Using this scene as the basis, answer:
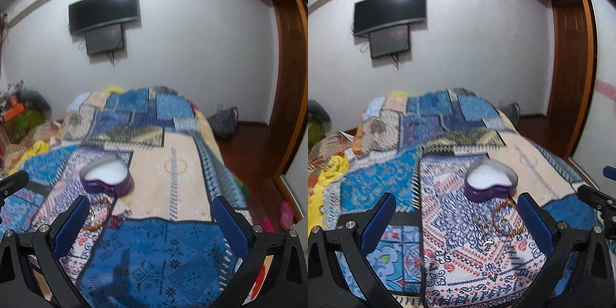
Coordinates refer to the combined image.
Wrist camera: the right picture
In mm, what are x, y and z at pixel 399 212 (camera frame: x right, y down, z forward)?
(-107, 103, 221)

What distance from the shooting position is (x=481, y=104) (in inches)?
32.02

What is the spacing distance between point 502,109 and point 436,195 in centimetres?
161.2

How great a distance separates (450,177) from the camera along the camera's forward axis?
29.7 cm

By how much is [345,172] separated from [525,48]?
2134mm

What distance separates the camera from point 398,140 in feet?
1.893

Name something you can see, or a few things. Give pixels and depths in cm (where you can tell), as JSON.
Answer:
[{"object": "red beaded bracelet", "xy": [507, 220]}, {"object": "gold ring", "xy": [489, 247]}, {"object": "purple heart-shaped box", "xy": [489, 184], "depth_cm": 25.8}]

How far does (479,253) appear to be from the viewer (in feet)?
0.552

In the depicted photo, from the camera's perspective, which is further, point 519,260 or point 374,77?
point 374,77

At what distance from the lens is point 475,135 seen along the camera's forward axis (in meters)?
0.434

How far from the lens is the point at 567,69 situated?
1.299m

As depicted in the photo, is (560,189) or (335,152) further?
(335,152)

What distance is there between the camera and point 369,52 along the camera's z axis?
0.956m

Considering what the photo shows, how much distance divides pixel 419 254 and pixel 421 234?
0.115ft

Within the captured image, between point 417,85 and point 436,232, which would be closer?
point 436,232

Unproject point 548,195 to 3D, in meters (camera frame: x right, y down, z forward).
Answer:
(0.181, 0.086, 0.255)

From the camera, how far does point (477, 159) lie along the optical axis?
1.176ft

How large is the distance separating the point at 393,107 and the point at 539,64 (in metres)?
1.965
